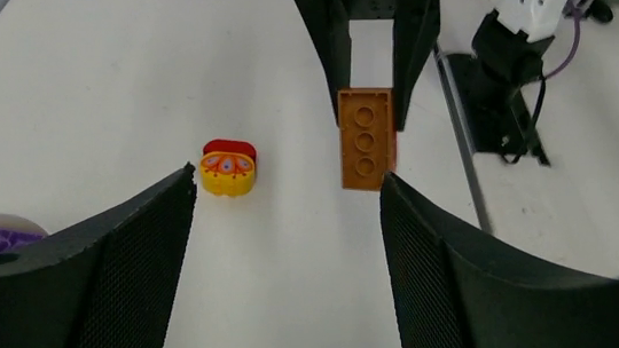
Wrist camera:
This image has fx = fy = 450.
To bring the yellow-and-red lego at (229, 169) horizontally closer to the held brick at (367, 137), is moving it rightward in the image the wrong way? No.
Which of the two gets the larger horizontal pixel coordinate, the purple lego at (0, 240) or the yellow-and-red lego at (229, 169)? The yellow-and-red lego.
In a mirror-image copy of this photo, is the held brick at (367, 137) to the right or left of the purple lego at (0, 240)? Left.
In a NumPy image array indexed as img[row, col] with row 0 at the top, is the row index of the held brick at (367, 137) larger than that of the purple lego at (0, 240)? No.
